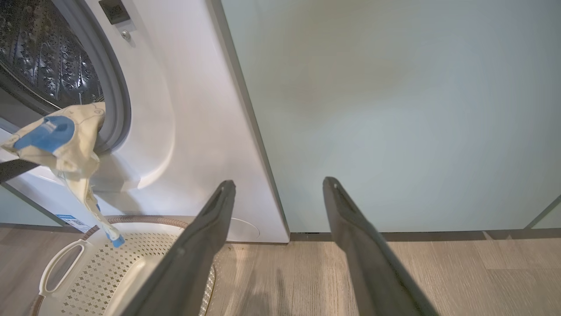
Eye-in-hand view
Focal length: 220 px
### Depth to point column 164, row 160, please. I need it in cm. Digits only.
33.2

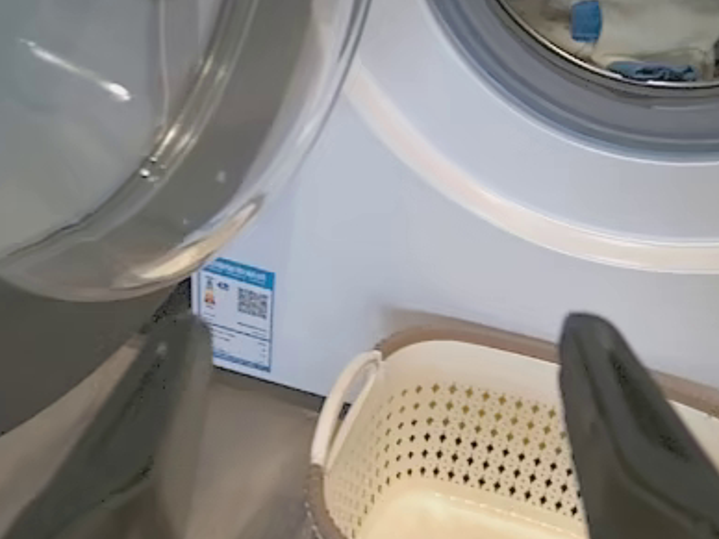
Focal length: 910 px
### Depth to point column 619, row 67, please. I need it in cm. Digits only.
65.3

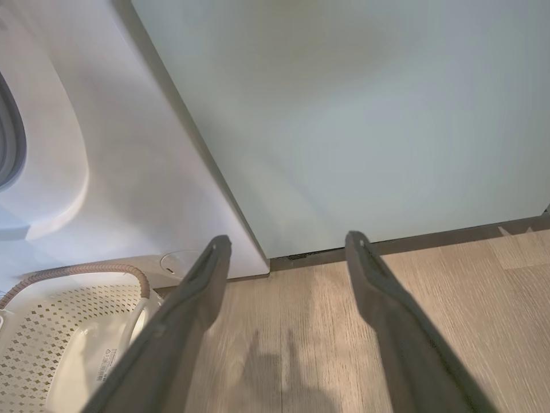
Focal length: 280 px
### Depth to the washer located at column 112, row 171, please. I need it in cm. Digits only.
30.3

